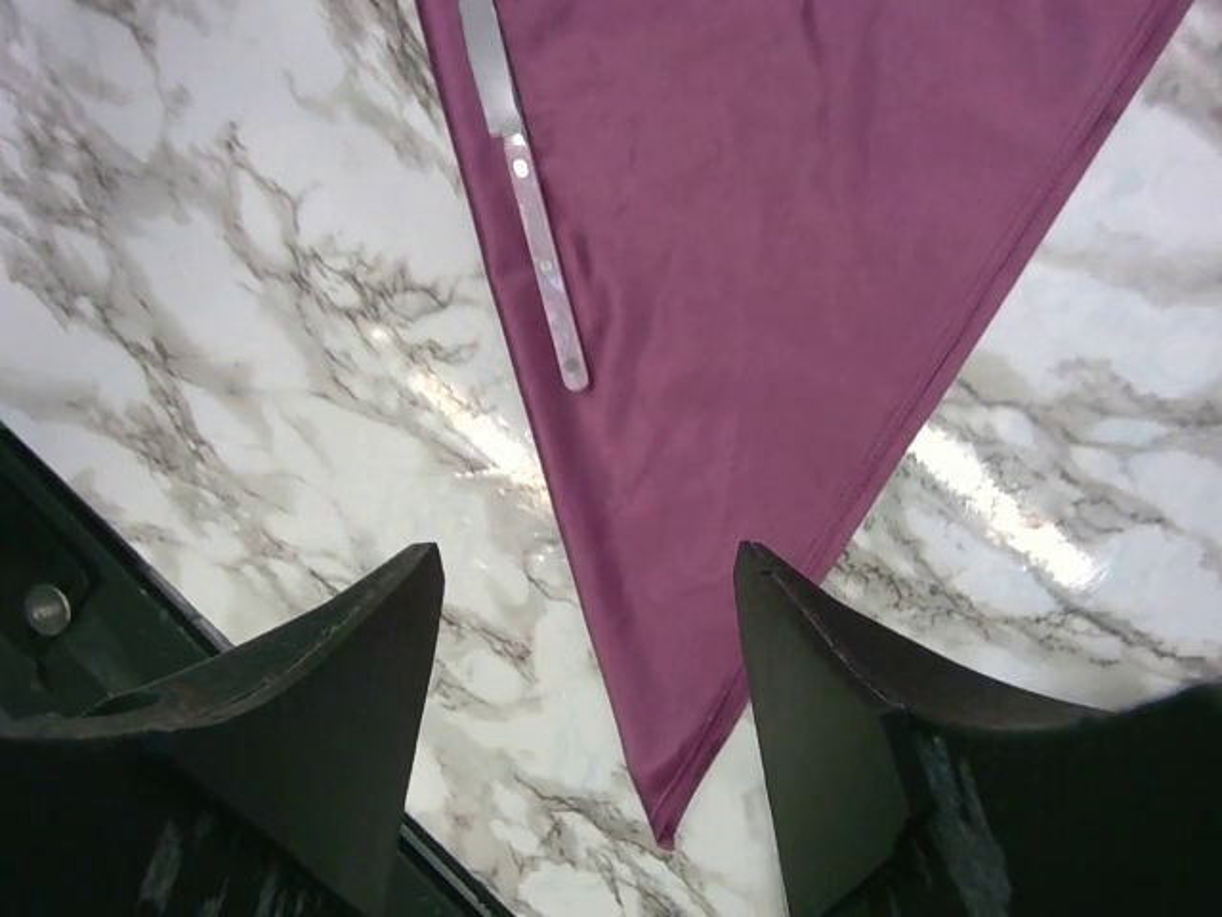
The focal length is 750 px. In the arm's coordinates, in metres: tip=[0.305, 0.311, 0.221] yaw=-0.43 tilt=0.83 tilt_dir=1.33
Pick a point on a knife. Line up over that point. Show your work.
Knife: at (482, 27)
Where the gripper would land: (692, 478)
Gap right in the picture ≈ -0.095 m
Gap up in the picture ≈ 0.209 m
Picture right, in the arm's axes = (cos(yaw), sin(yaw)) = (cos(-0.43), sin(-0.43)) = (0.909, -0.417)
Picture up, in the arm's axes = (-sin(yaw), cos(yaw)) = (0.417, 0.909)
Move = gap right × picture right + gap up × picture up = -0.095 × (0.909, -0.417) + 0.209 × (0.417, 0.909) = (0.001, 0.230) m
New position = tip + move = (0.305, 0.311) + (0.001, 0.230) = (0.306, 0.541) m
Length of the move = √(0.001² + 0.230²) = 0.230 m
Lined up before moving (within 0.02 m)? 0.230 ≥ 0.02, so no
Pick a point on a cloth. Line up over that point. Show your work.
Cloth: at (804, 195)
Where the gripper would land: (692, 478)
Gap right in the picture ≈ 0.050 m
Gap up in the picture ≈ 0.124 m
Picture right, in the arm's axes = (cos(yaw), sin(yaw)) = (cos(-0.43), sin(-0.43)) = (0.909, -0.417)
Picture up, in the arm's axes = (-sin(yaw), cos(yaw)) = (0.417, 0.909)
Move = gap right × picture right + gap up × picture up = 0.050 × (0.909, -0.417) + 0.124 × (0.417, 0.909) = (0.097, 0.092) m
New position = tip + move = (0.305, 0.311) + (0.097, 0.092) = (0.402, 0.403) m
Length of the move = √(0.097² + 0.092²) = 0.134 m
Lined up before moving (within 0.02 m)? 0.134 ≥ 0.02, so no
